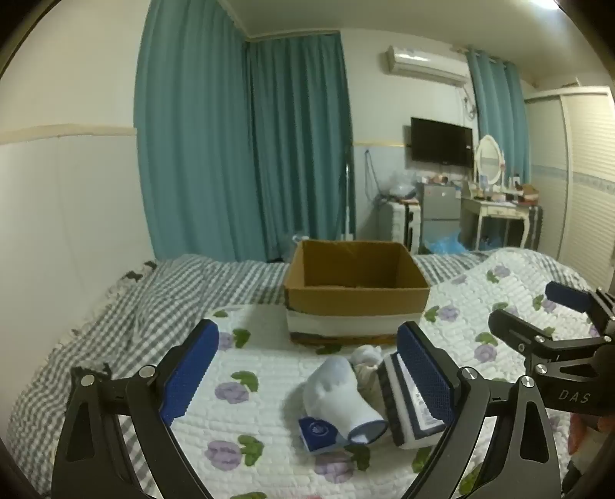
Operator: Tell me the distance from the viewpoint to the point at x=335, y=332. (Unit: centimetres)
Robot: ~35.5 cm.
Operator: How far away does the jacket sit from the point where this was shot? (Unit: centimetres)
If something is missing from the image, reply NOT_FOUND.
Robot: NOT_FOUND
Operator: what is distance of the grey-and-white checked sheet at pixel x=162, y=292 to the camera
(Unit: centimetres)
If something is missing from the image, reply NOT_FOUND.
Robot: ~46.1 cm.
Operator: Find the rectangular white-and-navy soft tissue pack. Give the pixel, then the depth in centimetres. If something is missing from the image, reply NOT_FOUND.
Robot: x=408, y=407, 19.1 cm
Operator: Of the point at x=202, y=308 and the point at x=432, y=382, which sits deeper in the scene?
Robot: The point at x=202, y=308.
